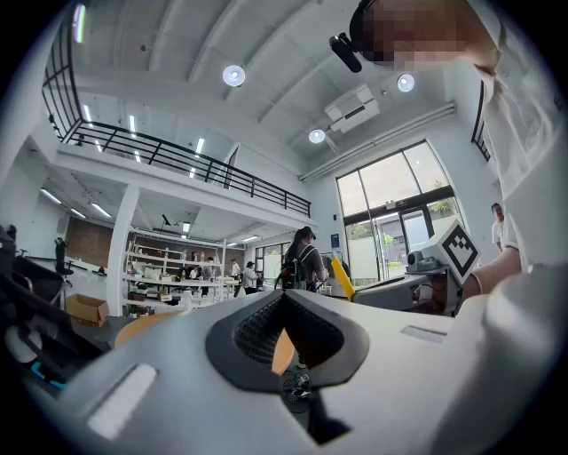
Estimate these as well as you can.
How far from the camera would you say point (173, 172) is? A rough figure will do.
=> Around 205 centimeters.
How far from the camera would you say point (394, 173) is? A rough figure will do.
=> Around 336 centimeters.
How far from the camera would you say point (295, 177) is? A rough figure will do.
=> Around 522 centimeters.
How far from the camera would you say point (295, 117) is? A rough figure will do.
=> Around 376 centimeters.
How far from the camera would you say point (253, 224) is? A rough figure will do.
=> Around 430 centimeters.
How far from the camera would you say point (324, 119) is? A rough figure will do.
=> Around 371 centimeters.
